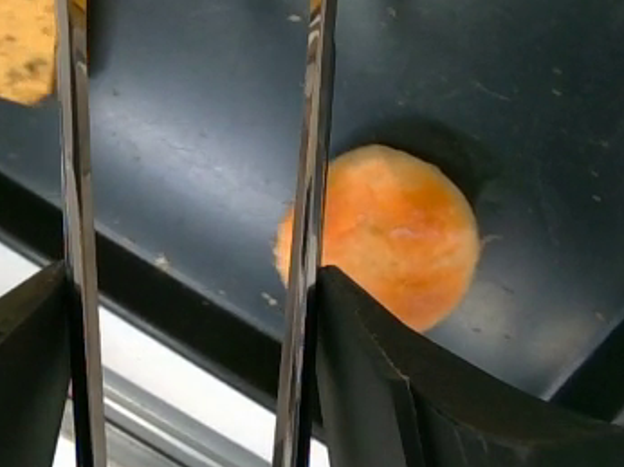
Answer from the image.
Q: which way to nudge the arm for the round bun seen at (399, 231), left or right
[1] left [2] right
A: [2]
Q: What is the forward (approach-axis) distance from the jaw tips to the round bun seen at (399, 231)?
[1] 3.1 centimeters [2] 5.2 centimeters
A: [2]
